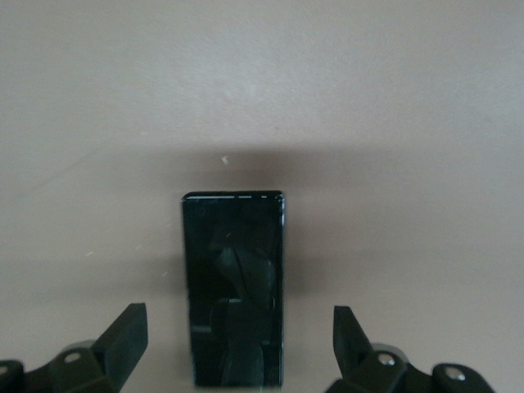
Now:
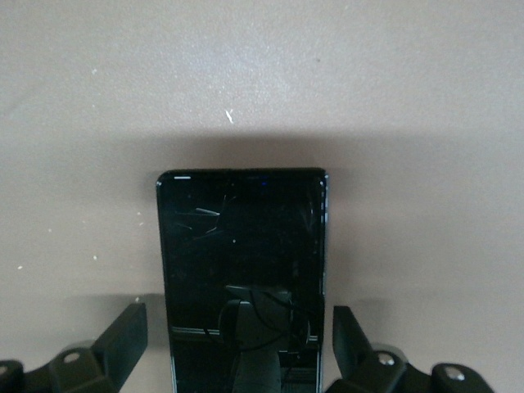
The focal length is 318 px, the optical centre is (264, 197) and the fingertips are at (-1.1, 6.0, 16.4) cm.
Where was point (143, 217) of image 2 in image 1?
[169, 212]
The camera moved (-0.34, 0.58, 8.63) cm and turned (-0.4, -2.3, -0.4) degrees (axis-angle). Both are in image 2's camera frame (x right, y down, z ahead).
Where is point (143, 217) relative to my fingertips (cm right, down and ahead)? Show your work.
Match in image 1: (169, 212)
Lens distortion: small
Without the rotation = (169, 212) rotated by (0.4, 2.3, 0.4) degrees = (183, 209)
Shift in x = 183 - 143 = 40 px
Pixels from centre = 183 - 264 = -81 px
Depth = (focal length * move right - pixels from centre * move ahead) / shift = (318 * (-0.34) - (-81) * 8.63) / 40 = (-108.12 - (-699.03)) / 40 = 590.91 / 40 = 14.8 cm
Right of the camera = (x - centre x) * depth / focal length = (143 - 264) * 14.8 / 318 = -5.6 cm
Down from the camera = (y - centre y) * depth / focal length = (217 - 197) * 14.8 / 318 = 0.9 cm
Offset = (right, down, depth) - fingertips = (-5.6, 0.9, 14.8) - (-1.1, 6.0, 16.4) = (-4.5, -5.1, -1.6) cm
Would closing now pinch that exact spot? no
